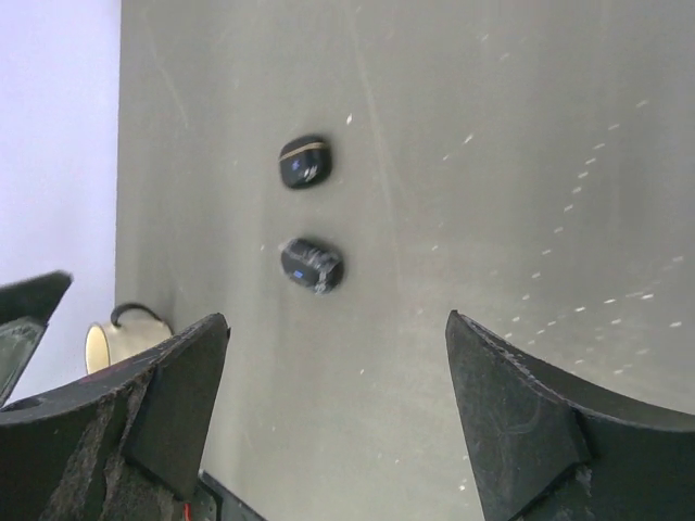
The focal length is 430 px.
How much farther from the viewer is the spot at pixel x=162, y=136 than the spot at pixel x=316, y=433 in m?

About 0.204 meters.

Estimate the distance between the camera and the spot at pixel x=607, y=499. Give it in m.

About 0.063 meters.

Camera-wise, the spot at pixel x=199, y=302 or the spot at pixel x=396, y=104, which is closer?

The spot at pixel x=396, y=104.

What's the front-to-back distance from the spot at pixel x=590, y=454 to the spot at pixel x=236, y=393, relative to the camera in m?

About 0.412 meters.

